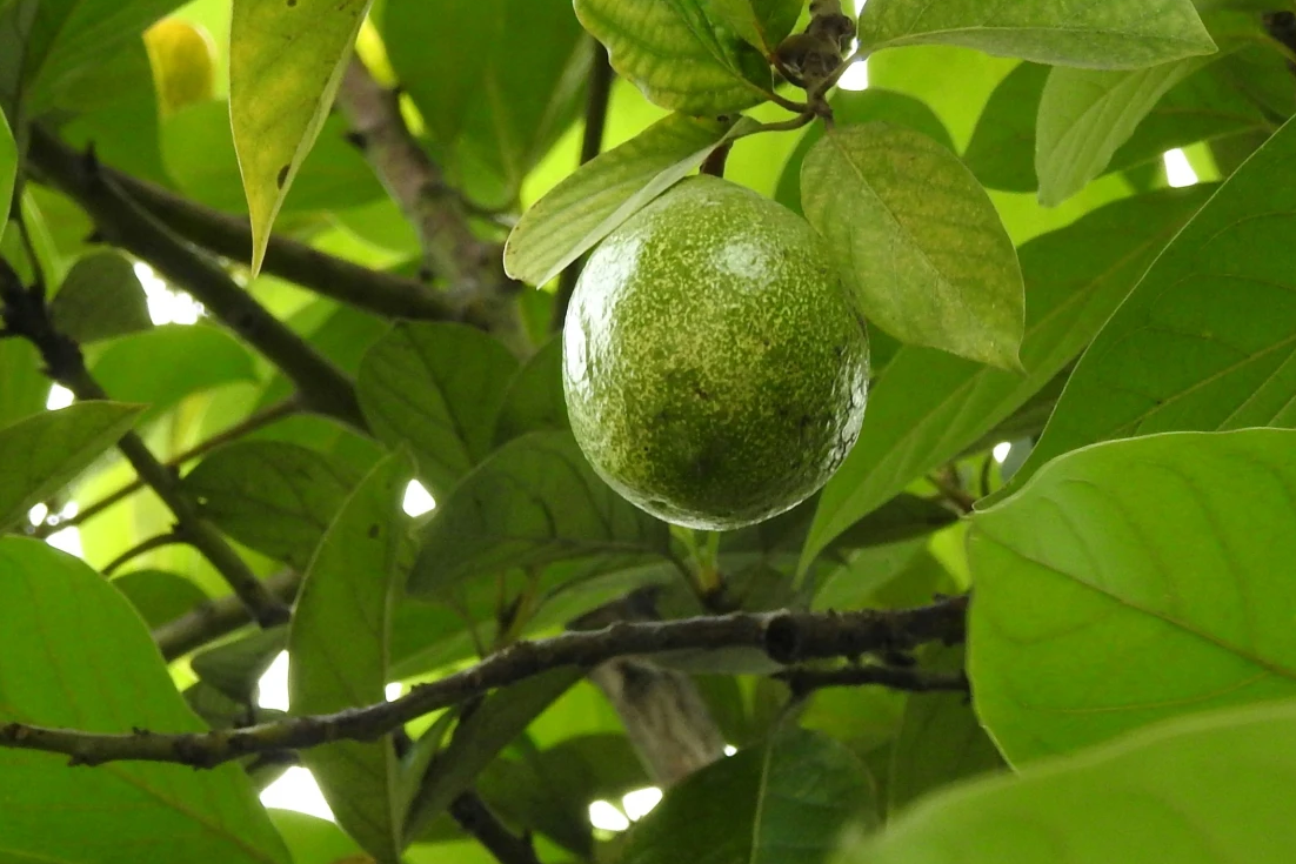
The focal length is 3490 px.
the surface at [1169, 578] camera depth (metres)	0.74
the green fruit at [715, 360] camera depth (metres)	0.93
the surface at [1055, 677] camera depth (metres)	0.75
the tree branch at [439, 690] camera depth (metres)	1.08
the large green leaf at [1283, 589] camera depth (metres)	0.74
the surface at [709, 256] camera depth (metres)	0.93
